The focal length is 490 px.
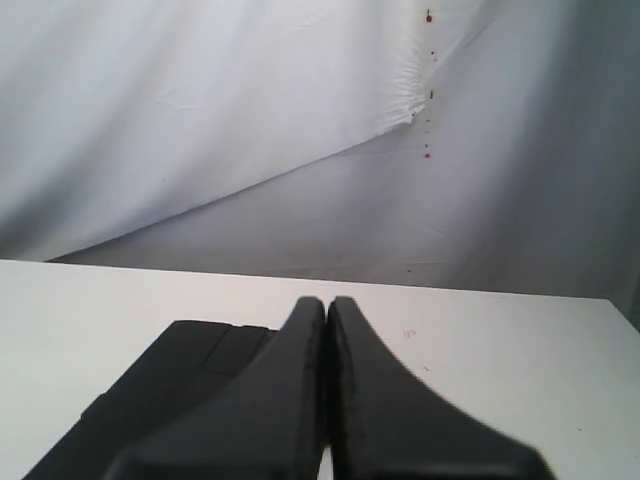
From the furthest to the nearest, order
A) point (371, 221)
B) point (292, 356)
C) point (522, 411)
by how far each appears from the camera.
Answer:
point (371, 221), point (522, 411), point (292, 356)

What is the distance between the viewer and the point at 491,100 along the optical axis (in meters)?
0.91

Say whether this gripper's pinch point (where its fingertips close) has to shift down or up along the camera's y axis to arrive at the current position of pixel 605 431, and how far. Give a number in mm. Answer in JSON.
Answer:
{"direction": "down", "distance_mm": 159}

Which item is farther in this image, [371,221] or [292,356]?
[371,221]

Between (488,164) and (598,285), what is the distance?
335mm

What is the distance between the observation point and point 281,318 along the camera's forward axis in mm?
635

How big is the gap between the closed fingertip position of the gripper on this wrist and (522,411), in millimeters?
434

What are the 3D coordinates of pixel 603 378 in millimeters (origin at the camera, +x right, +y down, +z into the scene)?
(304, 168, 531)

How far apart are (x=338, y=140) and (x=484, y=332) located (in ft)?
1.58

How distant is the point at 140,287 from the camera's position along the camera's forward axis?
0.71 meters

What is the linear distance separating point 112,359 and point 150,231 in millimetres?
550

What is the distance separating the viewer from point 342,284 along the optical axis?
732 mm

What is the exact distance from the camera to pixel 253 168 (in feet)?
3.26

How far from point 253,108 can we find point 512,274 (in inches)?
24.20

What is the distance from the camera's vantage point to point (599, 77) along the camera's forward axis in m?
0.87

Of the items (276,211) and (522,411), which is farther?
(276,211)

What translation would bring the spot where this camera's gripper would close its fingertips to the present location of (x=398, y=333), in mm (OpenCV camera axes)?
(96, 105, 486)

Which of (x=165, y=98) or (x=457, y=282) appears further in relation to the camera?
(x=457, y=282)

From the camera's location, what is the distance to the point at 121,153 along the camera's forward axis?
39.53 inches

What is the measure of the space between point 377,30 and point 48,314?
689mm

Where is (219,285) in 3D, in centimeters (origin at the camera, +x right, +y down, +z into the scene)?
(-14.5, 9.5, 72.1)

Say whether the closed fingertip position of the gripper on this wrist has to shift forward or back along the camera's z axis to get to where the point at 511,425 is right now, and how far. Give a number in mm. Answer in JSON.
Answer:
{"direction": "forward", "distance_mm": 338}

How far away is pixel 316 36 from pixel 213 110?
0.24m

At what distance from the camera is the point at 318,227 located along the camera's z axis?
1.02m

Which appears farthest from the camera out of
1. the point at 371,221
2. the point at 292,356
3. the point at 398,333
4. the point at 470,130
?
the point at 371,221

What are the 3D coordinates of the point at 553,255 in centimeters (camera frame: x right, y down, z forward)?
(46.4, 6.9, 98.2)

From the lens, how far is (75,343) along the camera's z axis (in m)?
0.57
